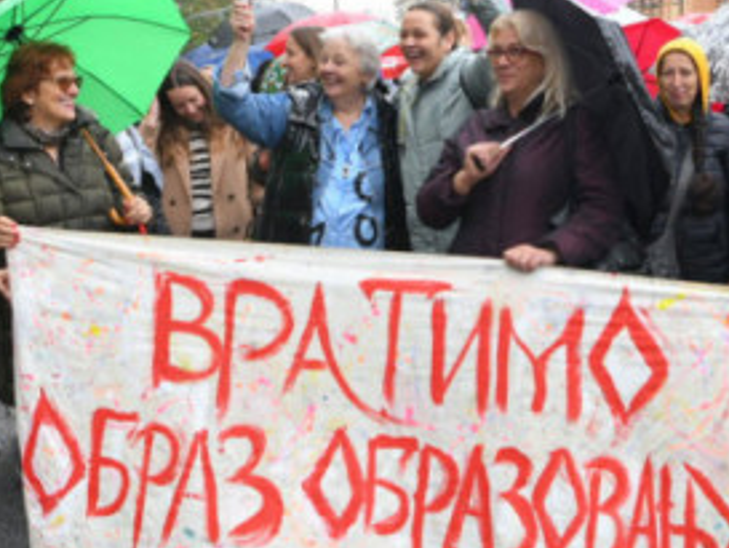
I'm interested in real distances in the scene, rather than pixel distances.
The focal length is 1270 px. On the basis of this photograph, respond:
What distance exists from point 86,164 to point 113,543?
139 centimetres

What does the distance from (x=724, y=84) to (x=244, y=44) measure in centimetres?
210

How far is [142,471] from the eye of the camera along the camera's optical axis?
3.88 meters

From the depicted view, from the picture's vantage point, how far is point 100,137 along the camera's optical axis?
467 centimetres

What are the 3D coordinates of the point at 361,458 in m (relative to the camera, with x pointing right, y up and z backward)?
(0.00, -0.53, -3.74)

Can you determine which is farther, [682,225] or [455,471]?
[682,225]

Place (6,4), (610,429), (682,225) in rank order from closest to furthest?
(610,429), (6,4), (682,225)

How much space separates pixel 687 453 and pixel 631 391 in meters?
0.23

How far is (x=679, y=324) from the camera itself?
139 inches

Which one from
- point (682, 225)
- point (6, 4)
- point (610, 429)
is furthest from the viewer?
point (682, 225)

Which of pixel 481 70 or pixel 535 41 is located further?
pixel 481 70

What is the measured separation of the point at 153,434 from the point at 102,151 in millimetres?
1233

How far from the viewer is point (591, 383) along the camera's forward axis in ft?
11.8

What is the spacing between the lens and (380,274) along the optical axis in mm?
3721

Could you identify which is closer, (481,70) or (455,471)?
(455,471)

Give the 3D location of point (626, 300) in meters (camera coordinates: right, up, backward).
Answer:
(0.74, -0.07, -3.56)

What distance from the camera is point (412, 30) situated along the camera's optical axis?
15.4 ft

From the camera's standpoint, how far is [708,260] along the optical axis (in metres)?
5.30

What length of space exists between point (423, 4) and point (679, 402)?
1915mm

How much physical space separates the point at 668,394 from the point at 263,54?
642 centimetres

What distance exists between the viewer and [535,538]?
3634mm

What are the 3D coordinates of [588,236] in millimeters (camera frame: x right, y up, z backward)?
(668, 112, -3733)

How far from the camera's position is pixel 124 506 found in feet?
12.8
